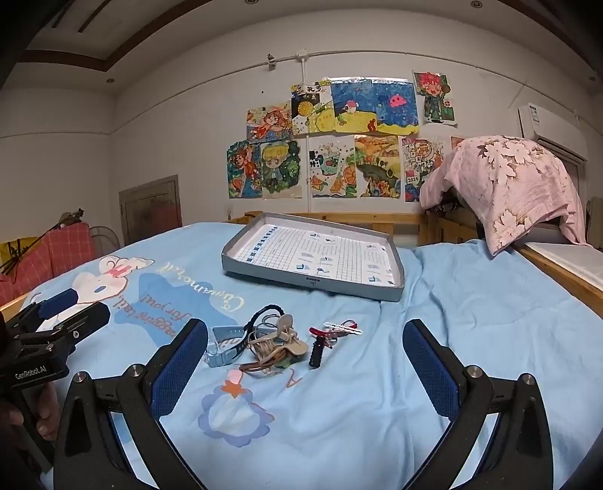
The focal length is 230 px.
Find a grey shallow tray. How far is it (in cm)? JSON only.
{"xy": [388, 293], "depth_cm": 38.1}
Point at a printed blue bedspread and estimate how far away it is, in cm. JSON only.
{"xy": [354, 422], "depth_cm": 15.8}
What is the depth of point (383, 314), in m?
0.344
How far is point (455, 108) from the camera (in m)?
0.954
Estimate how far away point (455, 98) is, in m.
0.933
